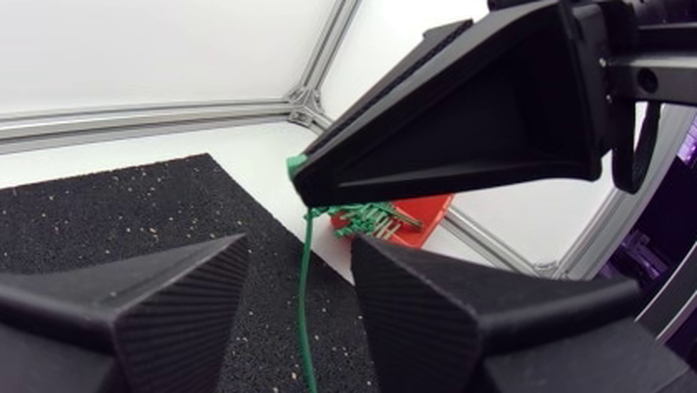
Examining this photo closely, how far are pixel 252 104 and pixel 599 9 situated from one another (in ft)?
2.38

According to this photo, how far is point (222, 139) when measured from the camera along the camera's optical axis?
636 mm

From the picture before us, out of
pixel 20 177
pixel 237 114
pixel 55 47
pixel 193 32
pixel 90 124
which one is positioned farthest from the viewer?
pixel 237 114

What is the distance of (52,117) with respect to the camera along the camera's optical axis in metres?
0.38

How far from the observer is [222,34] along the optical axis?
57.6cm

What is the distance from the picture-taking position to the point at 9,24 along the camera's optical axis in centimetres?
26.8

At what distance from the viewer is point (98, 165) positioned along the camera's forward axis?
0.42m

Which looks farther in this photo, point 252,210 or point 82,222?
point 252,210

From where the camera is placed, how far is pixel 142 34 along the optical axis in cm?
44.8

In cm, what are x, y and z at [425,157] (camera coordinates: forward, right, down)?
(9.8, 2.0, -1.0)

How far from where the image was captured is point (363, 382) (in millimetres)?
353

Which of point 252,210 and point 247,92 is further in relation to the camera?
point 247,92

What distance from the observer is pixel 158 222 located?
0.39 m

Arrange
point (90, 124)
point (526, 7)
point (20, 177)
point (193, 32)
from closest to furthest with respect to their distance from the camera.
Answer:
1. point (526, 7)
2. point (20, 177)
3. point (90, 124)
4. point (193, 32)

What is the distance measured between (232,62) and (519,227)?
0.66 m

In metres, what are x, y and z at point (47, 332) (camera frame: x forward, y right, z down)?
(0.035, -0.038, 0.020)

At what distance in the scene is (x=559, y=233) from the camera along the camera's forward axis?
68.8cm

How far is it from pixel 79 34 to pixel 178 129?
0.24 meters

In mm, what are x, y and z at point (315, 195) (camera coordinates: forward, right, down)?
(99, -9, 0)

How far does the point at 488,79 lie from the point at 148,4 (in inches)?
20.17

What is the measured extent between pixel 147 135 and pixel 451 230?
23.86 inches

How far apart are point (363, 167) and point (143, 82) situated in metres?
0.55

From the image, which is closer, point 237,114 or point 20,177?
point 20,177
